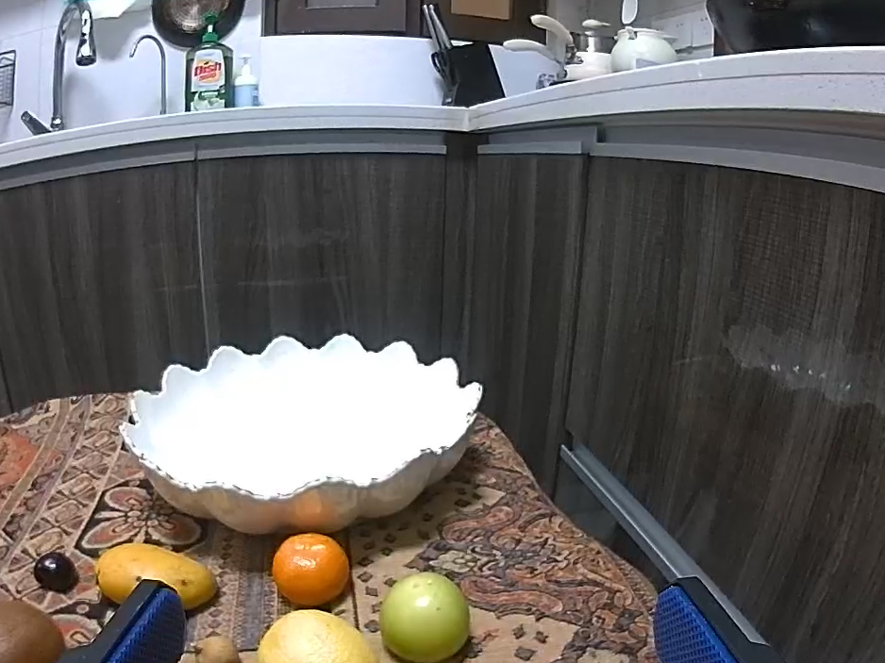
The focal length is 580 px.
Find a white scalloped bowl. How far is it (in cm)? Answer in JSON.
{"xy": [222, 492], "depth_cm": 32.6}
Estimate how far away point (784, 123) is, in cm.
27.7
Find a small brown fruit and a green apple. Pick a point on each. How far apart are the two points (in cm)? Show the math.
Small brown fruit: at (217, 655), depth ~ 26.7 cm
Green apple: at (425, 618), depth ~ 27.7 cm
Offset across the image ~ 10.8 cm
Depth offset = 27.7 - 26.7 = 1.0 cm
Distance = sqrt(offset across the image**2 + depth offset**2) = sqrt(10.8**2 + 1.0**2) = 10.8 cm
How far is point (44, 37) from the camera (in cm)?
101.2
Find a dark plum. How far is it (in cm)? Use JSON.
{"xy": [54, 572], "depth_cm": 31.2}
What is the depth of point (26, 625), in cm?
23.5
